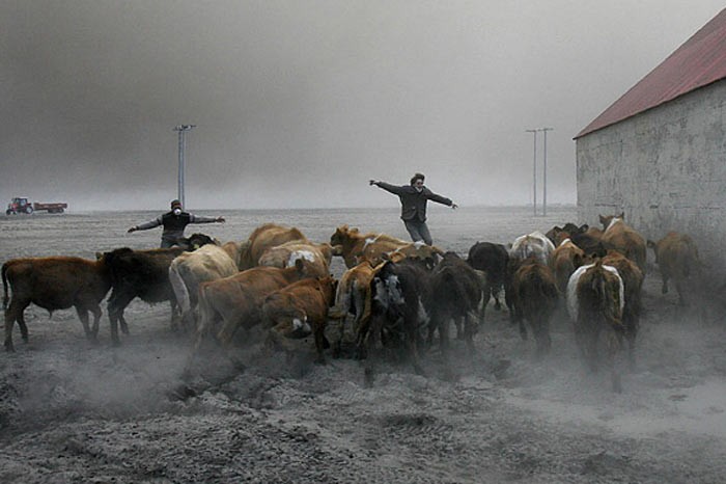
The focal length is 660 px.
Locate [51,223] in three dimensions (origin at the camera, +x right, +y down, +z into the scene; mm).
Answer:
(-24106, -1404, 50875)

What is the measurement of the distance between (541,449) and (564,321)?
5.25 m

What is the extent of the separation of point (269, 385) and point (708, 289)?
27.0 feet

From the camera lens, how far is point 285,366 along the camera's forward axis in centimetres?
793

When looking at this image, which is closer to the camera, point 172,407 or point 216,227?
point 172,407

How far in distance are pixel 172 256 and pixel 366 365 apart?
432cm

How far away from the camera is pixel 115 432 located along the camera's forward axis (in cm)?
591

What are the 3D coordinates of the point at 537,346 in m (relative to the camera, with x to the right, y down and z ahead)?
(2.25, 1.34, 8.45)

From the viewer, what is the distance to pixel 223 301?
27.0ft

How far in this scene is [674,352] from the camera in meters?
8.43

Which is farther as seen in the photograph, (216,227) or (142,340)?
(216,227)

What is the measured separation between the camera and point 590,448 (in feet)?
17.5

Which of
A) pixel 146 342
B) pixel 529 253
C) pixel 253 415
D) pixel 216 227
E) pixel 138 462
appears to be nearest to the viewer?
pixel 138 462

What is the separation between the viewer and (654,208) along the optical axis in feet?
51.8

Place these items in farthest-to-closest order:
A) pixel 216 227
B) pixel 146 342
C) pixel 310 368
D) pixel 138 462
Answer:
1. pixel 216 227
2. pixel 146 342
3. pixel 310 368
4. pixel 138 462

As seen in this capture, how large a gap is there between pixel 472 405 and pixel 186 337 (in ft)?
15.8

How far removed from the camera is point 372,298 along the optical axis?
7.90 meters

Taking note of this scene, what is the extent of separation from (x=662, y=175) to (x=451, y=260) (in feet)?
28.0

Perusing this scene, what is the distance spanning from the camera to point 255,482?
15.9ft

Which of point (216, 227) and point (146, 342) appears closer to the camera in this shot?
point (146, 342)

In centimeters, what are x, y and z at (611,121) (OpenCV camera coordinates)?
(726, -353, 1922)

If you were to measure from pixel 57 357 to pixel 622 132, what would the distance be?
15518 mm

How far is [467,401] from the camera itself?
21.8ft
